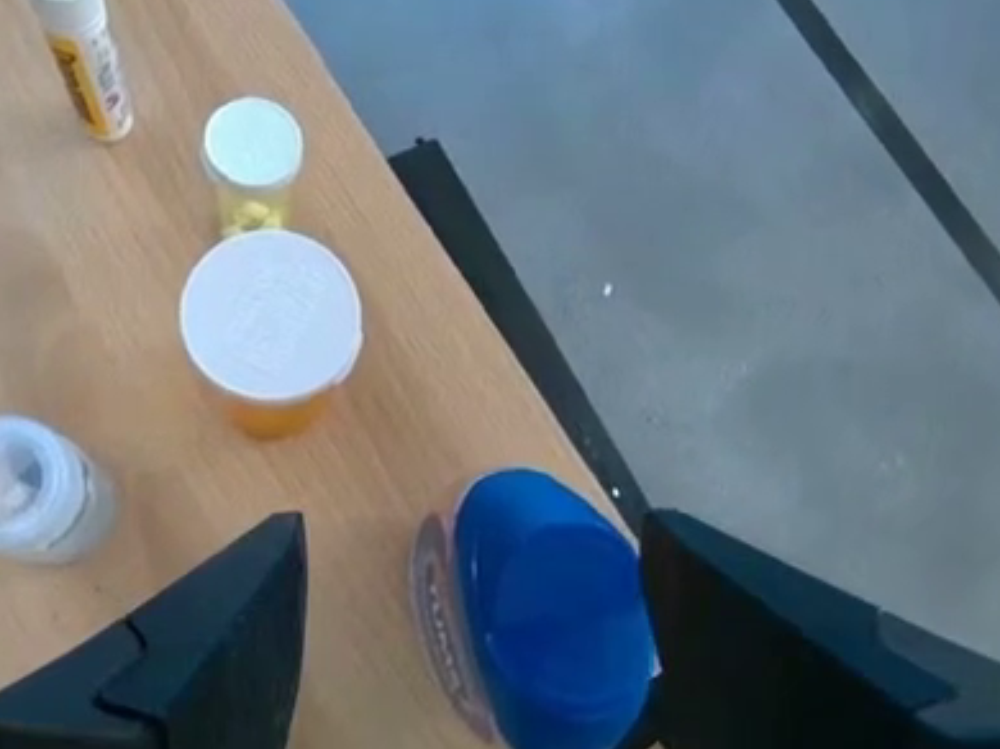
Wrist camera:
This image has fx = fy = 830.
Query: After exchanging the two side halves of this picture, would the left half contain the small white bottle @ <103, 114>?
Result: no
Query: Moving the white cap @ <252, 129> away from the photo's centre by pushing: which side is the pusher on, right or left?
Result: right
